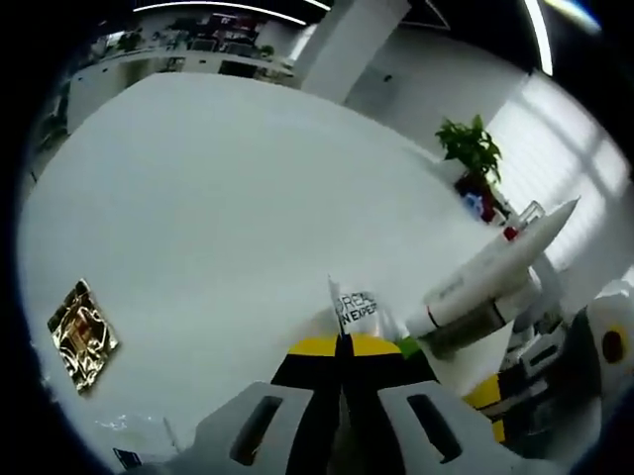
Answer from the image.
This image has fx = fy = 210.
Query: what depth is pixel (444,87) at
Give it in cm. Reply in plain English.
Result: Around 184.3 centimetres.
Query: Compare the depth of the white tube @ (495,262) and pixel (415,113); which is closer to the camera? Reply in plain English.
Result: I'd say the white tube @ (495,262).
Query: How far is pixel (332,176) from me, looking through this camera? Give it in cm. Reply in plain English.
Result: 31.1 centimetres, roughly.
